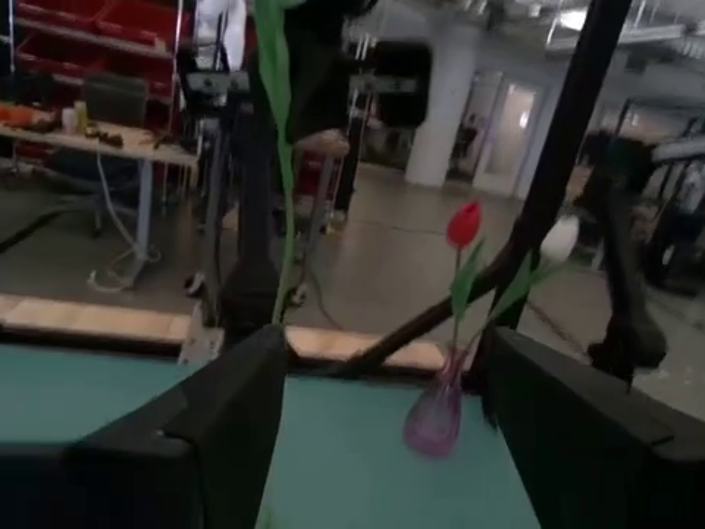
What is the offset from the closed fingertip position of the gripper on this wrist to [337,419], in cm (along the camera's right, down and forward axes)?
(-2.9, 18.2, 50.8)

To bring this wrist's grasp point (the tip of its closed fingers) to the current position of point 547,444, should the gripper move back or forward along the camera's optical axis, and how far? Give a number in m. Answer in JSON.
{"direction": "back", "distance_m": 0.029}

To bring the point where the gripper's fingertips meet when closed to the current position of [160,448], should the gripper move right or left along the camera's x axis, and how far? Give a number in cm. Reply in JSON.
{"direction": "left", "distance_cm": 3.1}

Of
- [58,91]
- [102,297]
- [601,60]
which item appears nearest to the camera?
[601,60]

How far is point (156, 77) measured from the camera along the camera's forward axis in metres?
3.62

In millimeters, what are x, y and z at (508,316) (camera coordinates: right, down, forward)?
(224, 75, 682)

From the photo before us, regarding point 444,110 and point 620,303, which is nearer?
point 620,303

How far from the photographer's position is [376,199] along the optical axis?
5.37 meters

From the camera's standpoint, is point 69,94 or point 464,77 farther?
point 464,77

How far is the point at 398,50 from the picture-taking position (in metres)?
0.32

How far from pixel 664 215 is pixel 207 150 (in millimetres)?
4550

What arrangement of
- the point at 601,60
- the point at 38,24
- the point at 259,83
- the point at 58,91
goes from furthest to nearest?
the point at 38,24 → the point at 58,91 → the point at 601,60 → the point at 259,83

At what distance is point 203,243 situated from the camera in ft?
11.65

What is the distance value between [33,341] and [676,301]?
5187 millimetres

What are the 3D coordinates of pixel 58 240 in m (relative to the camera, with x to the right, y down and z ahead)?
(-1.927, -0.159, 3.072)

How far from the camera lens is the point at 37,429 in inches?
19.63

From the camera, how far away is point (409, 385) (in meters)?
0.72

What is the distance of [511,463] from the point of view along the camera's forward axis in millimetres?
614

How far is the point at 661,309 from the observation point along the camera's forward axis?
418.5 cm

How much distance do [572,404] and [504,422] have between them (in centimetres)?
2.6

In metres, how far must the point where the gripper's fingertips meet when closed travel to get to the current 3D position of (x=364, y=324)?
2.81

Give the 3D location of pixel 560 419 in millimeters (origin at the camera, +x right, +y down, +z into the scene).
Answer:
(34, 25, 76)

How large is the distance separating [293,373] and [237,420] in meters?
0.63

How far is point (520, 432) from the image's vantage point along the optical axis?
9.0cm

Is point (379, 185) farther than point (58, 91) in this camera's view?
Yes

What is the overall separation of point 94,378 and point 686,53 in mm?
6194

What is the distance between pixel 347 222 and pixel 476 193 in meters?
1.71
